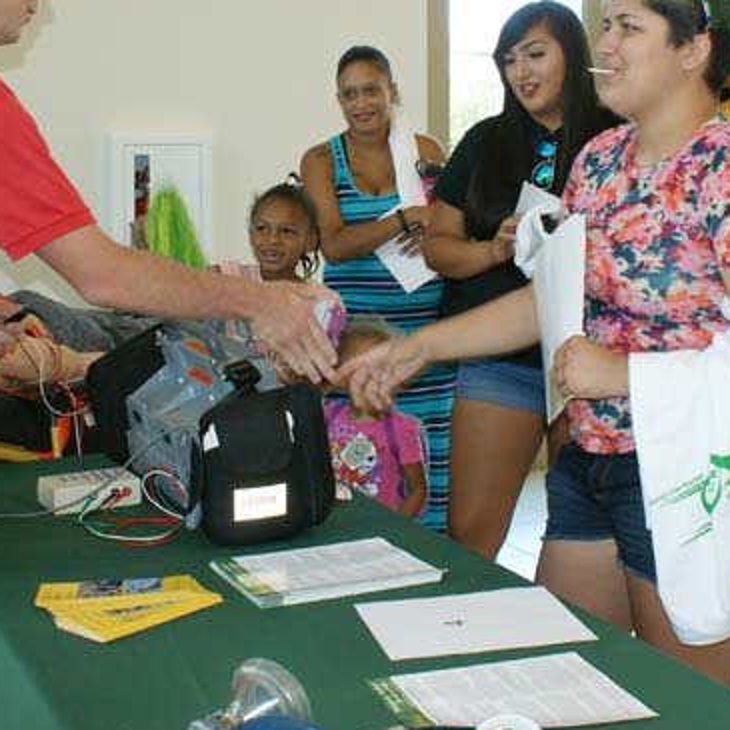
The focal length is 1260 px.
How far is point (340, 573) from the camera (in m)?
1.92
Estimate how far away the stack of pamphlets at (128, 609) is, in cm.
181.7
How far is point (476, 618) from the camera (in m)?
1.71
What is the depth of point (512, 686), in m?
1.49
